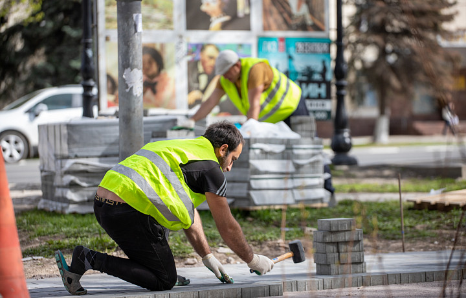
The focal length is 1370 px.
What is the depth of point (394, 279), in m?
10.250
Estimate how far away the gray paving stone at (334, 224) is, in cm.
1018.7
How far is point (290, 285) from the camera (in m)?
9.711
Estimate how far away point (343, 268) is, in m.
10.430
